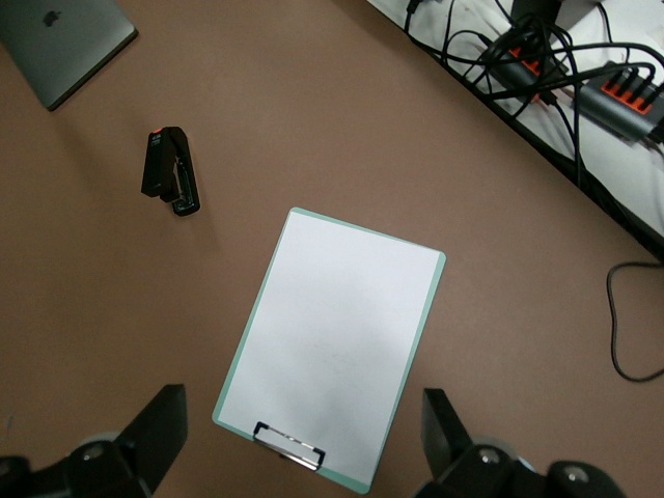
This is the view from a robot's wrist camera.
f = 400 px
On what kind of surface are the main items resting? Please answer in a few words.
A flat, plain brown surface
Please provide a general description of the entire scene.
A clipboard holding blank white paper lies on a brown surface, with a black stapler and the corner of a grey laptop also in view. In the upper right, a tangle of black cables and grey devices with orange-red accents rests on a white area. Two black gripper fingers are visible along the bottom edge.
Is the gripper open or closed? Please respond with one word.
Open
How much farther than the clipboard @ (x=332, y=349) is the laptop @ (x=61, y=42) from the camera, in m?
The laptop @ (x=61, y=42) is farther from the camera than the clipboard @ (x=332, y=349) by 0.203 meters.
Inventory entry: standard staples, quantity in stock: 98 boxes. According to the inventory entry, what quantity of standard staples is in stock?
The quantity of standard staples in stock is 98 boxes.
